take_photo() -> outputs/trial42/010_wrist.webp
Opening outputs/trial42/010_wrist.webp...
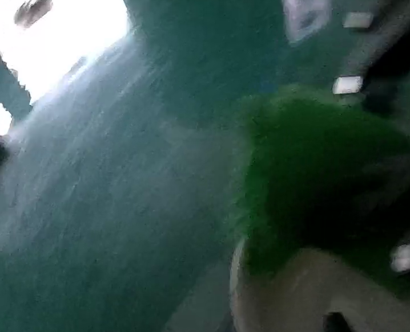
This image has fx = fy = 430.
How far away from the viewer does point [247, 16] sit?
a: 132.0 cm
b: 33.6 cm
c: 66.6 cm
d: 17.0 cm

b

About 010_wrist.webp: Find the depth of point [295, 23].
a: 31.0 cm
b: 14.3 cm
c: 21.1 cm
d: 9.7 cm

a

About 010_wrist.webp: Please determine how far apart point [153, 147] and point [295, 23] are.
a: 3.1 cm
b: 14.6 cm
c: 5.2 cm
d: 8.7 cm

b

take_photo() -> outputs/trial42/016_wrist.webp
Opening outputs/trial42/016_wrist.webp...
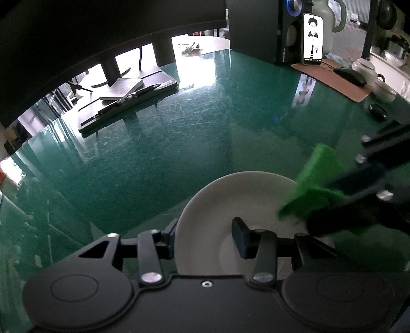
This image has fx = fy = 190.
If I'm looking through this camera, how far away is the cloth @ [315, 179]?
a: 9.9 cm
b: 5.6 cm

a

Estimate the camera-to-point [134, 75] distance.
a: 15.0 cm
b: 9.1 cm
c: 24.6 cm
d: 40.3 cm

d

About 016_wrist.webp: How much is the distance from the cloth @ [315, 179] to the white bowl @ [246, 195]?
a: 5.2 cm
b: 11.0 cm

a

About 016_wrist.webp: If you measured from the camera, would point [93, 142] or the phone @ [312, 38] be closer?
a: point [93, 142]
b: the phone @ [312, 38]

a

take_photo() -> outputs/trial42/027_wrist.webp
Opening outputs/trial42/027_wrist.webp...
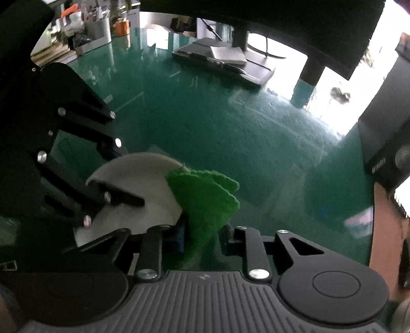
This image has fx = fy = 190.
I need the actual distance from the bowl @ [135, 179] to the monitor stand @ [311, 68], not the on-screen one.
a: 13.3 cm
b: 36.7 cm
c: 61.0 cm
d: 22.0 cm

c

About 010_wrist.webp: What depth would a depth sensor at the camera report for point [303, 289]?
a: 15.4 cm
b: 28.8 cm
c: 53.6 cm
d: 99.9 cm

a

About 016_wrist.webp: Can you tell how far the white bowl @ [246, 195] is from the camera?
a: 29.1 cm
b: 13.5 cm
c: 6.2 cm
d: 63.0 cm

b

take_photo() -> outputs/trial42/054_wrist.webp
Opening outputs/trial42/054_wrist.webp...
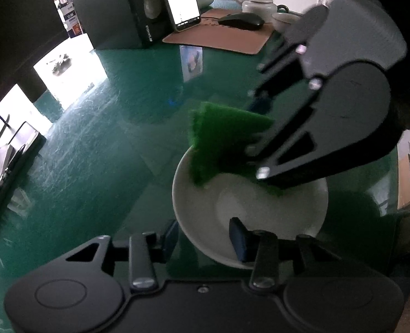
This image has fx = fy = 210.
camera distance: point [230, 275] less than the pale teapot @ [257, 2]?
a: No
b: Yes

b

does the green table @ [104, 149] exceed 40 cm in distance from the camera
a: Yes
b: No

b

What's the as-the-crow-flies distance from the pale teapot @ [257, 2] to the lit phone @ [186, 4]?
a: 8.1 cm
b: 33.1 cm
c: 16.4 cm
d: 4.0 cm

c

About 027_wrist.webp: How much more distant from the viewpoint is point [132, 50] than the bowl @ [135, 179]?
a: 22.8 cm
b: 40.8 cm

a

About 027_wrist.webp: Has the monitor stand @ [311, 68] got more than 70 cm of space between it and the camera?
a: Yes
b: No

b

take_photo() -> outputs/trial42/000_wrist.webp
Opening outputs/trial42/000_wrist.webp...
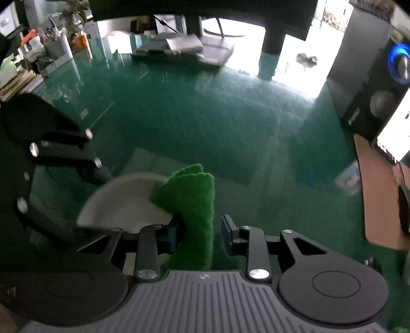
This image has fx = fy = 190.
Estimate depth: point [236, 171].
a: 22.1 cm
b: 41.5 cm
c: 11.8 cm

a

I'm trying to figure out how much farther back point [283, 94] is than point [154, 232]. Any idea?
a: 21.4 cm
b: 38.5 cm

a

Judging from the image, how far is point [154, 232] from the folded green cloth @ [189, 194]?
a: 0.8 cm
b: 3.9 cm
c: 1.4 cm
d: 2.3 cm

b

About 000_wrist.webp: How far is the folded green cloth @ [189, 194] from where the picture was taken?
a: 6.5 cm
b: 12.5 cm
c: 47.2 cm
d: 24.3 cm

b

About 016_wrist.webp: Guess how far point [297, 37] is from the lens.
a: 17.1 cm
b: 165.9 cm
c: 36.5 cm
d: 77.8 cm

c

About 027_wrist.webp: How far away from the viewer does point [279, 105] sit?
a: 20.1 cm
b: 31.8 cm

b

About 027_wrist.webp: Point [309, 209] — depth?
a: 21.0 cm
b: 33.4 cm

a

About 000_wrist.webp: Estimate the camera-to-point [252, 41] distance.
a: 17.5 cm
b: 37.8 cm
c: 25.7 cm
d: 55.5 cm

d

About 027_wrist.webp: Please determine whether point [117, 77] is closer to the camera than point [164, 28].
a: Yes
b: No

a

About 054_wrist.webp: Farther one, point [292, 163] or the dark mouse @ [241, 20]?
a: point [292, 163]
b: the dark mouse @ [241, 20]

b

